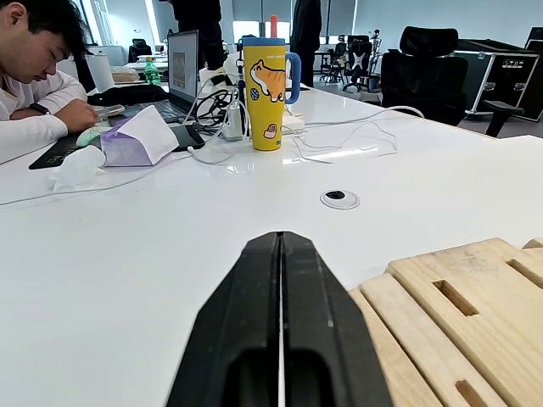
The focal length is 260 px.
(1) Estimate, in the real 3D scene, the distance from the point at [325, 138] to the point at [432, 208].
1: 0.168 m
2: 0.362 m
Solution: 2
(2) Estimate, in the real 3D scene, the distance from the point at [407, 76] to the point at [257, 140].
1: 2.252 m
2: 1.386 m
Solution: 2
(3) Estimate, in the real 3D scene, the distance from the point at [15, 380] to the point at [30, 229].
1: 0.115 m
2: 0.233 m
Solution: 2
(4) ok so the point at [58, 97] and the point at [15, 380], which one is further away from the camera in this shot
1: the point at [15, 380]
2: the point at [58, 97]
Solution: 2
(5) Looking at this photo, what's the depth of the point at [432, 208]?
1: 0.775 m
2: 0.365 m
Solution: 2
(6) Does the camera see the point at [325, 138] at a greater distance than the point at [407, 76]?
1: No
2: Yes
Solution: 1
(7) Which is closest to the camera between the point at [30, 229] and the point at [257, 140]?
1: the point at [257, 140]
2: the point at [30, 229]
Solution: 2
